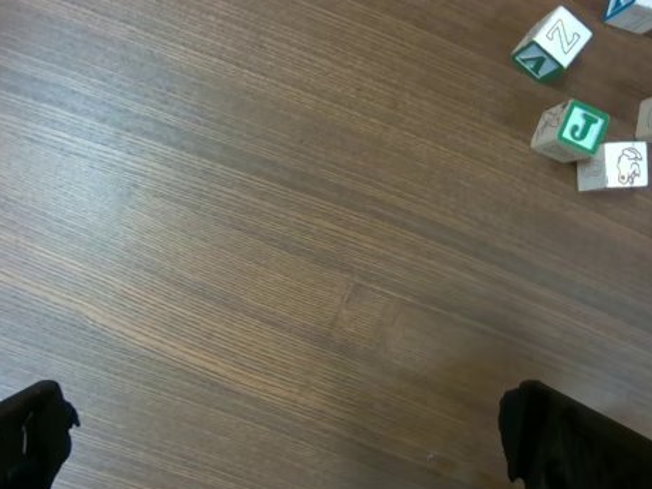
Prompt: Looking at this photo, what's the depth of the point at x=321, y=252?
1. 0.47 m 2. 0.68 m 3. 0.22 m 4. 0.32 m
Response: 4

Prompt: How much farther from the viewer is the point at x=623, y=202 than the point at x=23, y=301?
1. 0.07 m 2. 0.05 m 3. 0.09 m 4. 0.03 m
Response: 1

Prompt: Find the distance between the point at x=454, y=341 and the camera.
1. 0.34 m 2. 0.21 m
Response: 1

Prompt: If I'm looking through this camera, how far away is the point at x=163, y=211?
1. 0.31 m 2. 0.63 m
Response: 1

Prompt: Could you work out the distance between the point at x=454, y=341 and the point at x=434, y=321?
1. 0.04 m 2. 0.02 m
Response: 2

